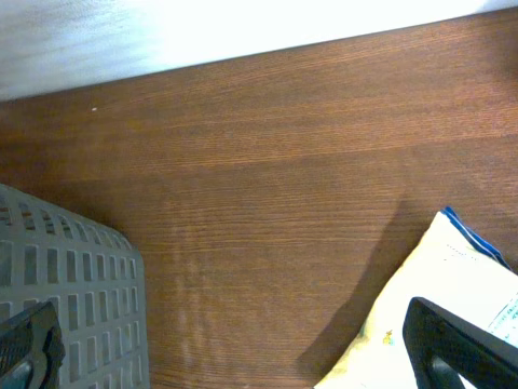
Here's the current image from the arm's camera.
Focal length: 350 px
Where does the grey basket located at <52, 257> sit laterally compared with the fingertips? 0.147 m to the left
how far ahead along the gripper direction is the grey basket located at <52, 257> 0.159 m
